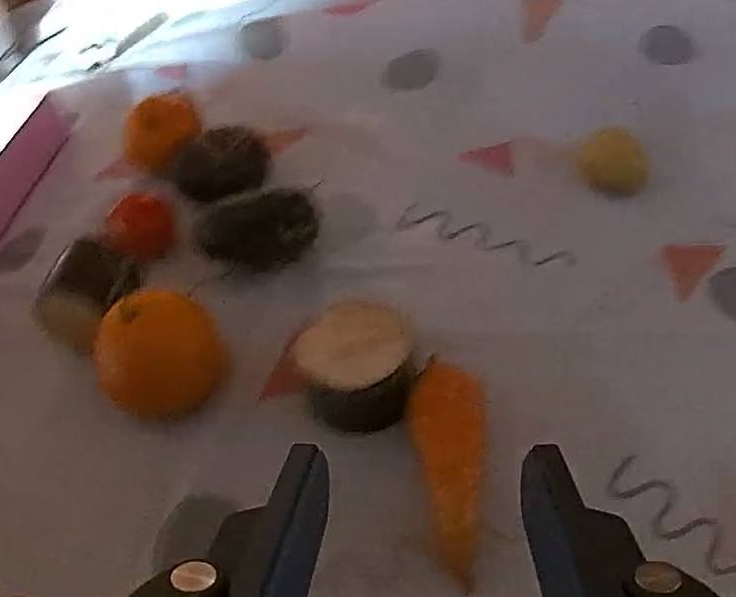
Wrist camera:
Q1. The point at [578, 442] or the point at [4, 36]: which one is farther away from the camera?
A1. the point at [4, 36]

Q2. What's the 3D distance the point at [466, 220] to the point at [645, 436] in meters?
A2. 0.109 m

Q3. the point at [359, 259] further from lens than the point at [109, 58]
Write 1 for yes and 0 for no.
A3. 0

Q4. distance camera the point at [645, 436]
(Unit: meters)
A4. 0.156 m

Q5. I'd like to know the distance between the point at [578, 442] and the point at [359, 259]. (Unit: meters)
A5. 0.104 m

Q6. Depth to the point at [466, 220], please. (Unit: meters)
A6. 0.230 m

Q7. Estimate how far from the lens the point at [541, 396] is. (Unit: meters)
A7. 0.172 m

